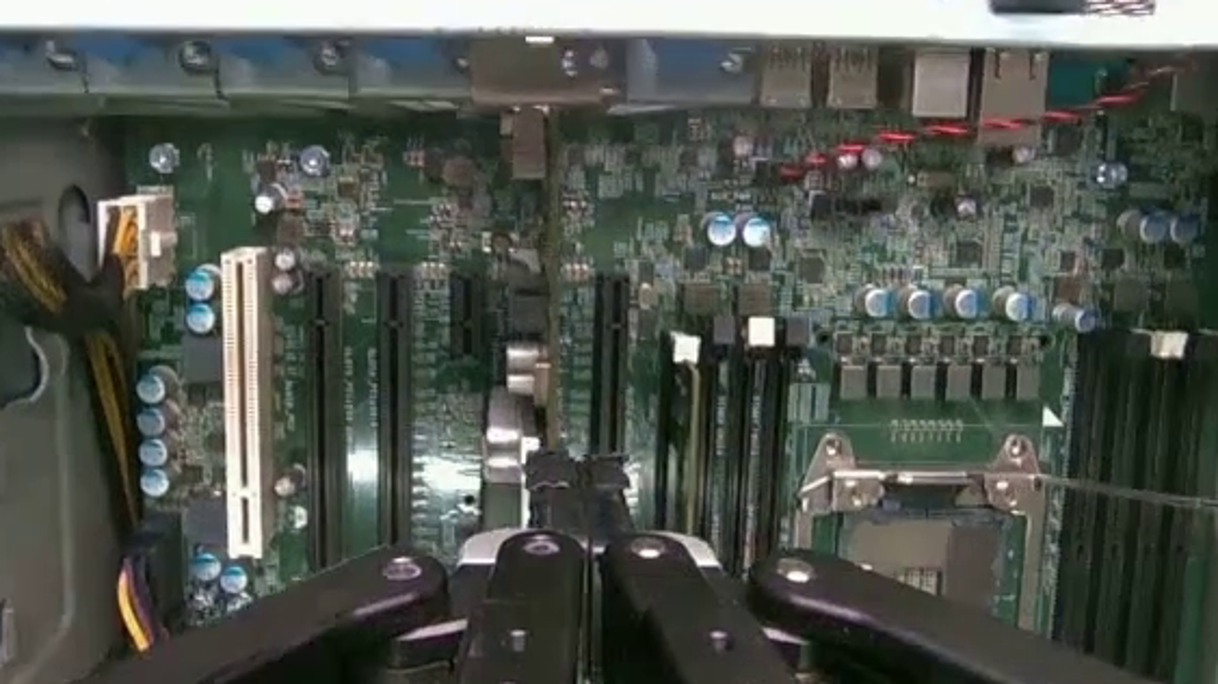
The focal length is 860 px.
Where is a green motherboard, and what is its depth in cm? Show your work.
Location: (931, 282)
Edge pixels: (171, 385), (1201, 377)
Size in the image = √((1201 − 171)² + (385 − 377)²) = 1030 px
Actual size ≈ 30.1 cm
Distance from the camera = focal length × actual size / size in the image = 860 × 30.1 / 1030 = 25.1 cm
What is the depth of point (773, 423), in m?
0.25
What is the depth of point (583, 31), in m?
0.09
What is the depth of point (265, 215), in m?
0.24
